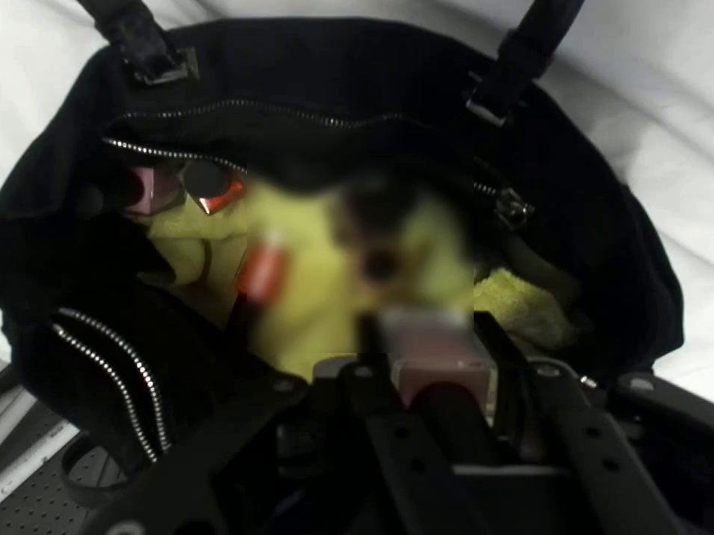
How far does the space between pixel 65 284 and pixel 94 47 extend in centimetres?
15.6

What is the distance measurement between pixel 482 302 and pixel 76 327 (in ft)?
0.538

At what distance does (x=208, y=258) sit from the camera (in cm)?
32.4

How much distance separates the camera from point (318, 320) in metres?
0.318

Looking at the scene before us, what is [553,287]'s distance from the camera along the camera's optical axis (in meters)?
0.243

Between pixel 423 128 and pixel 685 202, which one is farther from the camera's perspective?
pixel 685 202

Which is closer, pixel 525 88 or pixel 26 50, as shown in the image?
pixel 525 88

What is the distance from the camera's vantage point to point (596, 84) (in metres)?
0.274

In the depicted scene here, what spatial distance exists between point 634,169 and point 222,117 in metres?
0.214

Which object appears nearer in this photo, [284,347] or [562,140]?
[562,140]

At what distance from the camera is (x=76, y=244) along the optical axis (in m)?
0.226

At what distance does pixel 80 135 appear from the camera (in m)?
0.199

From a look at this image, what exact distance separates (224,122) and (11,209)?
0.300 feet

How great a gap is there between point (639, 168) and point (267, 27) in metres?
0.208

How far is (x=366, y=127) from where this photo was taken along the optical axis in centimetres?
23.6

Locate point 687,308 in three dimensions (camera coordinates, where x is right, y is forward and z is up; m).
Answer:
(0.197, 0.339, -0.025)

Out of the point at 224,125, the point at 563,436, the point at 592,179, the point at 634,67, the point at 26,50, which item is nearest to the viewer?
the point at 563,436

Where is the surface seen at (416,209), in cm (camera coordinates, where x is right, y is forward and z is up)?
(2.7, 24.7, 2.6)

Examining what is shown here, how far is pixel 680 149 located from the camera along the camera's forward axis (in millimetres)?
287

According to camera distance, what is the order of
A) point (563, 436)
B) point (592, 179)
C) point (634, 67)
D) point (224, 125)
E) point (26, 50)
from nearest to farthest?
point (563, 436)
point (592, 179)
point (224, 125)
point (634, 67)
point (26, 50)

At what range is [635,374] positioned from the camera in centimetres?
12.6

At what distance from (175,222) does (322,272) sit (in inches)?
3.43

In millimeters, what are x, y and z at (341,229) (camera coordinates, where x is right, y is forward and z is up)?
(-8, 276, 19)
